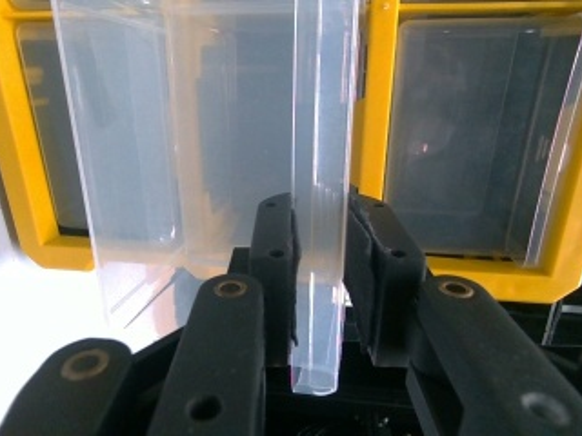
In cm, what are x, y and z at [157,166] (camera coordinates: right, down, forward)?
(-6.2, -2.4, 18.4)

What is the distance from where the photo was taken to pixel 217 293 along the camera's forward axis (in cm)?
6.9

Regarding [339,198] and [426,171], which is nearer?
[339,198]

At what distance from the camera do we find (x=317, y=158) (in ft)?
0.29

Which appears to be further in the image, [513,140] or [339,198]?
[513,140]

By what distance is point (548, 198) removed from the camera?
0.610 feet

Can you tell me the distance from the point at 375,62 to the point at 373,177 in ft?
0.17

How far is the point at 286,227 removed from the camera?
0.284 feet

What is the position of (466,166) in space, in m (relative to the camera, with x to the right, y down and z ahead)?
(0.087, -0.026, 0.197)

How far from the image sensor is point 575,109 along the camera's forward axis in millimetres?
171

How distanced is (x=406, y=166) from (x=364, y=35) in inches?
2.59

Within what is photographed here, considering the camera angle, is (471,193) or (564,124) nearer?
(564,124)

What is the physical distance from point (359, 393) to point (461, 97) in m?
1.23

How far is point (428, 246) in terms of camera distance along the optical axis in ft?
0.70

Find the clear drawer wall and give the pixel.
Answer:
[321,137]

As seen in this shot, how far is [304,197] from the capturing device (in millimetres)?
90

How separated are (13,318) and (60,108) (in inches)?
5.23

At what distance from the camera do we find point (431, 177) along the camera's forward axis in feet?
0.66
